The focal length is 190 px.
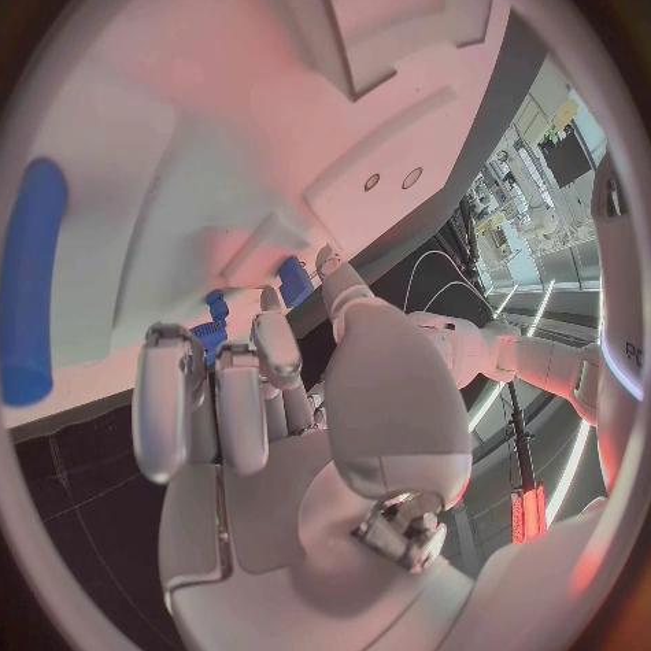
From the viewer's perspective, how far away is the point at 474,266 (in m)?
0.533

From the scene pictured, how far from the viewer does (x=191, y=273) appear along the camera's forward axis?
0.086 m

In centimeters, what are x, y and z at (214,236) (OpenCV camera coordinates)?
(-5.5, -3.6, 7.8)

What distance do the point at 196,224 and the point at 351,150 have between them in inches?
3.30

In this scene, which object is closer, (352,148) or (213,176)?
(213,176)

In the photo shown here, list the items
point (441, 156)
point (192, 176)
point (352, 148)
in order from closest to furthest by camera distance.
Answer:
1. point (192, 176)
2. point (352, 148)
3. point (441, 156)

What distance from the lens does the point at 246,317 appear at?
199 mm

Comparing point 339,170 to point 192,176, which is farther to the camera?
point 339,170

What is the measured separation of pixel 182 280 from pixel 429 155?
191 millimetres

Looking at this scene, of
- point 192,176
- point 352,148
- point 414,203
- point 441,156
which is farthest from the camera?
point 414,203

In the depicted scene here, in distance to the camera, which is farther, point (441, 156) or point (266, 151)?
point (441, 156)

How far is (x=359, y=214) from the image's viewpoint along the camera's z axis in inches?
5.62

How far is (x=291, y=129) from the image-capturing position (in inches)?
2.23

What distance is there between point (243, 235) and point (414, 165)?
0.436 ft

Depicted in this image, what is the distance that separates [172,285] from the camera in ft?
0.267

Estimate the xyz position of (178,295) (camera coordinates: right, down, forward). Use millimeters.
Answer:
(-91, -15, 92)

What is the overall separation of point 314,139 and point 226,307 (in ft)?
0.345

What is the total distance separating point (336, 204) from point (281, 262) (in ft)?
0.174

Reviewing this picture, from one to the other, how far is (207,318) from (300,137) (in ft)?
0.449

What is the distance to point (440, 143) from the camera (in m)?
0.103

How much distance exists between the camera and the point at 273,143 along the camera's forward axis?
0.189 feet

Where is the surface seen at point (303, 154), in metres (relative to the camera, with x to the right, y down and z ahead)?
(-0.010, -0.063, 0.071)

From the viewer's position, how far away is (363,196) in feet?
0.399
